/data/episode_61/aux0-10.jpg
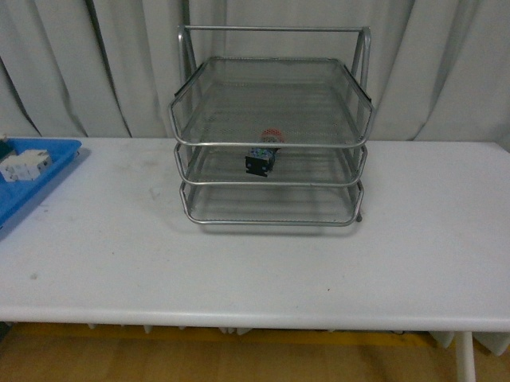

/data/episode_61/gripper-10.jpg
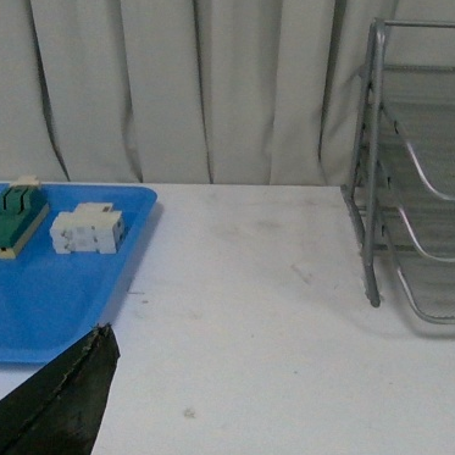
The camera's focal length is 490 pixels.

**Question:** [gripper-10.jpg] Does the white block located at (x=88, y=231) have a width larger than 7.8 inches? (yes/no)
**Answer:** No.

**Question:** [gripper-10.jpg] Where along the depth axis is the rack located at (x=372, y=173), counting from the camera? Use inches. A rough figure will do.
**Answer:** 20 inches.

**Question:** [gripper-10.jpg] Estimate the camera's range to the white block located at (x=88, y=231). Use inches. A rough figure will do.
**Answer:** 22 inches.

